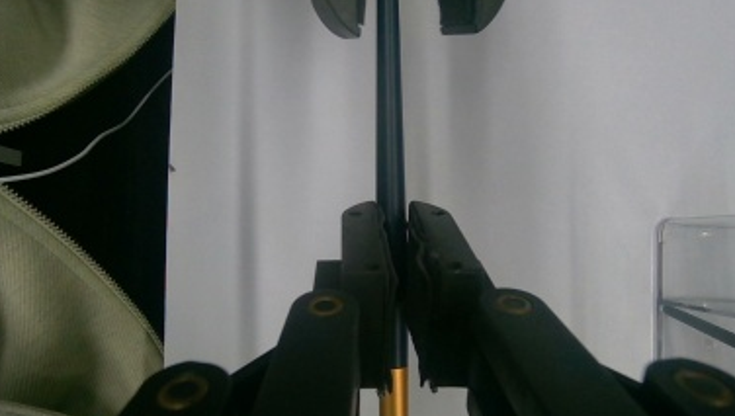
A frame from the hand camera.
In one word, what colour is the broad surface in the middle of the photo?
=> White
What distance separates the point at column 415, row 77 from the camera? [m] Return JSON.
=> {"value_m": 0.214}
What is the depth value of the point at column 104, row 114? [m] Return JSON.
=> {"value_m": 0.224}
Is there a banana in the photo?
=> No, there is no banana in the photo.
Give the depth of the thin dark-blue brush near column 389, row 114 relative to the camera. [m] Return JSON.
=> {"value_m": 0.090}
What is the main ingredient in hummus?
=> Chickpeas
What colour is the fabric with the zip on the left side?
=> The fabric with the zip is pale green.
